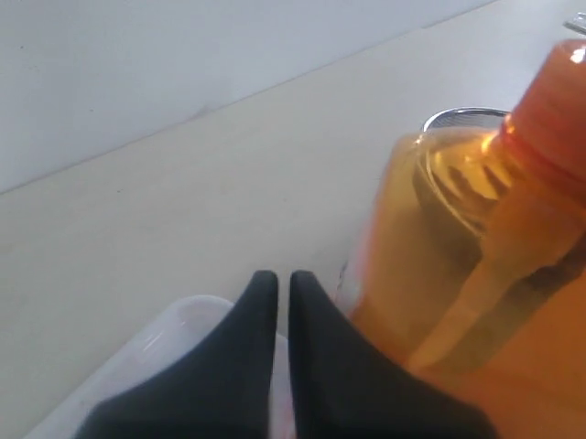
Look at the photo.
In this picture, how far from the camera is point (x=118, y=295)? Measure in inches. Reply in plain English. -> Relative to the camera, point (x=118, y=295) sits at a depth of 12.0 inches.
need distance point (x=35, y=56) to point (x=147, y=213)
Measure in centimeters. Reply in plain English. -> The real-world distance between point (x=35, y=56) and point (x=147, y=213) is approximately 13.7 centimeters.
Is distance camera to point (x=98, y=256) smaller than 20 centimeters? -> nope
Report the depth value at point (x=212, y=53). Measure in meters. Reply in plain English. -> From the viewpoint of this photo, point (x=212, y=53) is 0.457 meters away.
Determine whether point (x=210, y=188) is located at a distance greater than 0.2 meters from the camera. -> yep
